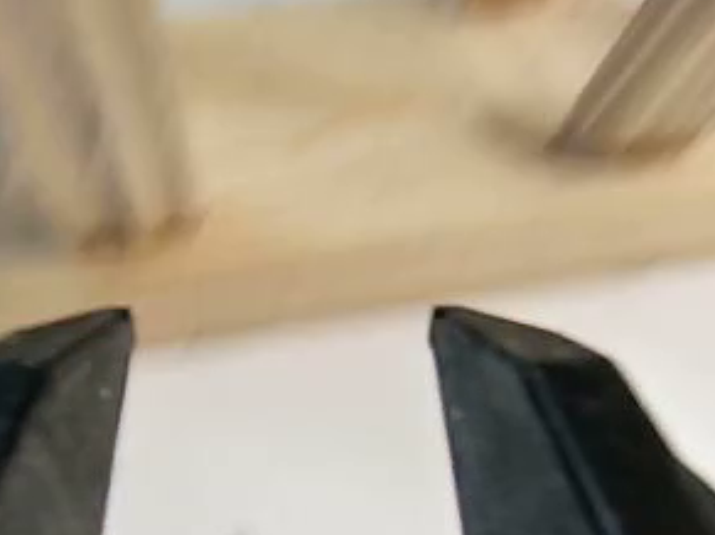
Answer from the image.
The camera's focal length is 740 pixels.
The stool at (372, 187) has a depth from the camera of 218 mm.
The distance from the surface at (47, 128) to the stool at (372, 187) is 95 mm.
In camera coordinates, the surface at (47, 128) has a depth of 155 mm.
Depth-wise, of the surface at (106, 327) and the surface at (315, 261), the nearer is the surface at (106, 327).
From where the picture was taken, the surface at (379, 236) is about 202 mm away.
